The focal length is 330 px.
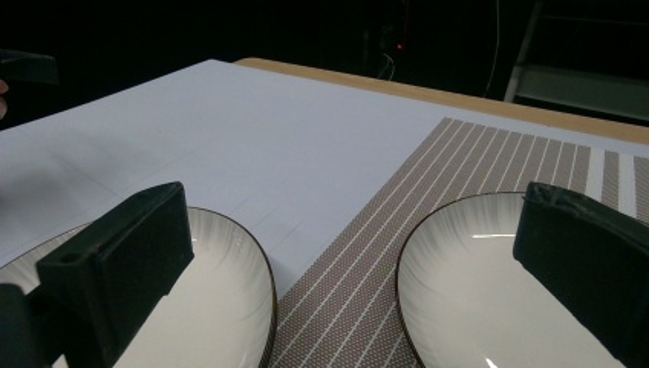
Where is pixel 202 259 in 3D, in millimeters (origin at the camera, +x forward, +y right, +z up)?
(227, -83, -52)

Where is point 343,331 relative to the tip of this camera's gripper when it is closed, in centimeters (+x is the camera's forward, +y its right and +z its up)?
(8.3, 0.3, -8.1)

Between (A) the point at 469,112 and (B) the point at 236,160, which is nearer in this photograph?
(B) the point at 236,160

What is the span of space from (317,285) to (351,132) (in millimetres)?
216

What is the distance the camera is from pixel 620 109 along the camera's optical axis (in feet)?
4.12

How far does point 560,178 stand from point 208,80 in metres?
0.52

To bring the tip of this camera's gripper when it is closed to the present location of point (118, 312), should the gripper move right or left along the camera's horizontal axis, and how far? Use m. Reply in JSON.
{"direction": "left", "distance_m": 0.047}

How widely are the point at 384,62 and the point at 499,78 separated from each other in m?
0.62

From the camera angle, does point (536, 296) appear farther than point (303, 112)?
No

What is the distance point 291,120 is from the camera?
431 mm

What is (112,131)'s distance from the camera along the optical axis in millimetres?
428

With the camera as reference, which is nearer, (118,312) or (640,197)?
(118,312)

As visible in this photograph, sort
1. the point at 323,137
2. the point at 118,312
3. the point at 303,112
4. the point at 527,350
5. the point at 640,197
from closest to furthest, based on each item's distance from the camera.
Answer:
the point at 118,312, the point at 527,350, the point at 640,197, the point at 323,137, the point at 303,112

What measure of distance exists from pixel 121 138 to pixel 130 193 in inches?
5.04

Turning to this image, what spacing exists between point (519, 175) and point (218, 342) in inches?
11.23

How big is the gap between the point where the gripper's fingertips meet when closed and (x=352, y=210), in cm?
17.1

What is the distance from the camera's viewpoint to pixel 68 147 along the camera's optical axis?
39.5cm

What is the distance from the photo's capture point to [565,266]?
0.06 m

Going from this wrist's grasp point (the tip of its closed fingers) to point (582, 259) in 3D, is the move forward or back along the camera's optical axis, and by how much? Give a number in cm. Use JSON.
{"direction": "back", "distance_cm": 5.5}

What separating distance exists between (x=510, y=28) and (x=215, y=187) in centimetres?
155.5

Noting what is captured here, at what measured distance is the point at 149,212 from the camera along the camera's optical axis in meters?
0.07

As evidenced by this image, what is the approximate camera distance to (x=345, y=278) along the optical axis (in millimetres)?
226

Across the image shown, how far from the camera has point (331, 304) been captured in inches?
8.31

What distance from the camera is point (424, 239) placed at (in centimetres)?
22.6

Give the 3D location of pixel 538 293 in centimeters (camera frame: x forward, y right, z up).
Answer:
(20.6, 13.4, -6.8)

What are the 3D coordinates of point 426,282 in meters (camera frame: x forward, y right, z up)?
(0.211, 0.065, -0.063)

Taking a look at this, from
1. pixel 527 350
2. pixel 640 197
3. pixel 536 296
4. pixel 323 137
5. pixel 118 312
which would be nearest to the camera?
pixel 118 312
